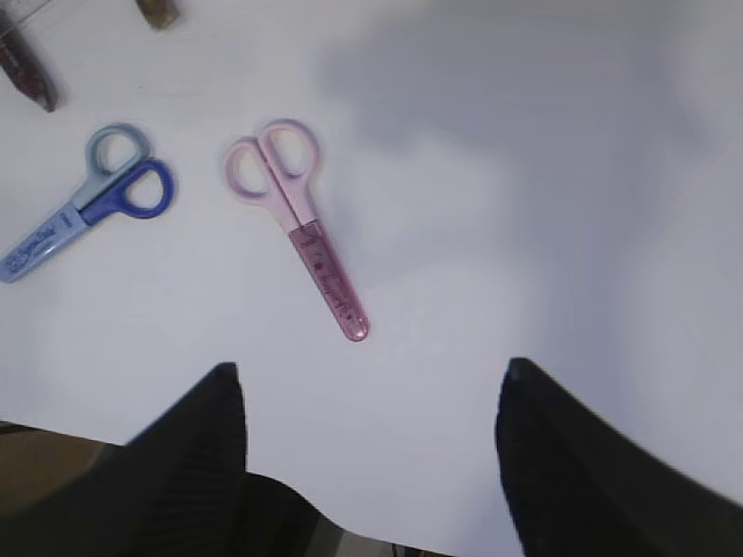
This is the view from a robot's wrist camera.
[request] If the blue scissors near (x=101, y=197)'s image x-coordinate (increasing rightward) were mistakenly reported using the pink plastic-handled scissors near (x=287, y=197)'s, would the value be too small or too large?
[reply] too large
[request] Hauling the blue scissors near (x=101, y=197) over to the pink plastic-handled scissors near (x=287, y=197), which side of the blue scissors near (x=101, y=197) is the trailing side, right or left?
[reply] left
